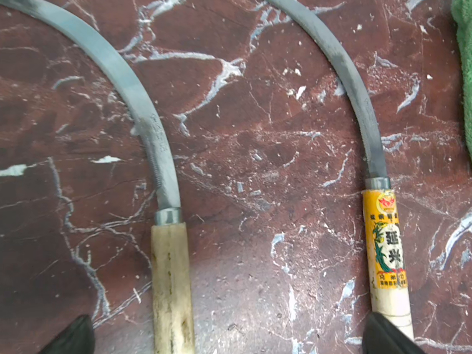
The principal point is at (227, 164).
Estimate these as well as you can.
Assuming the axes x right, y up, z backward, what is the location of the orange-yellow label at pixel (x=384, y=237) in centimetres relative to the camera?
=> (10.7, -4.6, -19.3)
